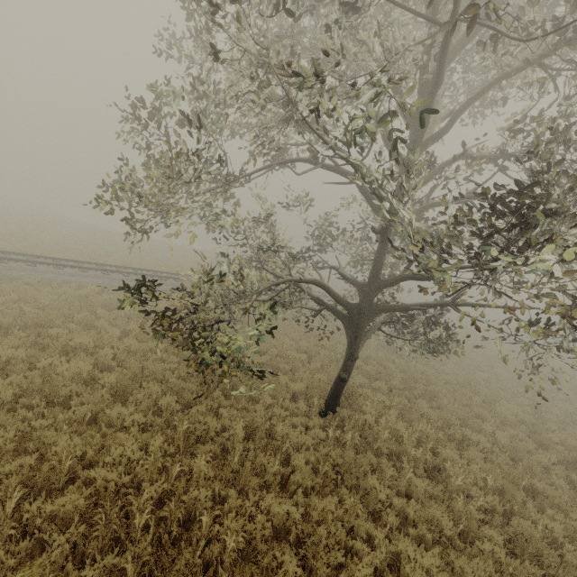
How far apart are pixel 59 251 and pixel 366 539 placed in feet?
76.3

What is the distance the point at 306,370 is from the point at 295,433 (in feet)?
14.9

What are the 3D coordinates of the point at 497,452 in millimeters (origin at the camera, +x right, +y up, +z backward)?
(6940, -5441, -9594)

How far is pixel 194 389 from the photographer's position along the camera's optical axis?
848 centimetres

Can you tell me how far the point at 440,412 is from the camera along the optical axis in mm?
11375

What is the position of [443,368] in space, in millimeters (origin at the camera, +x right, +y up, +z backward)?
(9010, -4650, -16812)

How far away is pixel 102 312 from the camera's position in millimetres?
12102

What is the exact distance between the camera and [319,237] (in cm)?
1191

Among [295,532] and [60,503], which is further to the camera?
[295,532]

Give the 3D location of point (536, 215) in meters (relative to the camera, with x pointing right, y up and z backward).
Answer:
(3.52, 1.04, -4.09)

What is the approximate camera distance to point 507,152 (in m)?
7.70

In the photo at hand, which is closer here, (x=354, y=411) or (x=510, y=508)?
(x=510, y=508)

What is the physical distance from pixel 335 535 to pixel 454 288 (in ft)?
15.6

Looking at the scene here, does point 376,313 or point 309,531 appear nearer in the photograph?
point 309,531

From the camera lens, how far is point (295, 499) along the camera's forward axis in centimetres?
579

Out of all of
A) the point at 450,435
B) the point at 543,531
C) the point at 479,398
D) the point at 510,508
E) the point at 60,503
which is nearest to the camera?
the point at 60,503

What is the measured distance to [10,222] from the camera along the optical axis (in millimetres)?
26641

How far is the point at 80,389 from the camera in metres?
7.29

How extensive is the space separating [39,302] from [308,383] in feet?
36.6

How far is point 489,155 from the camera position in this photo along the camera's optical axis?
8258 mm

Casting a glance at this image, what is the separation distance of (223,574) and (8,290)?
13.6 m

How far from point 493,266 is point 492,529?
653cm

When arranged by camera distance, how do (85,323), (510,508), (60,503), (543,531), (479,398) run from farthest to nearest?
1. (479,398)
2. (85,323)
3. (510,508)
4. (543,531)
5. (60,503)
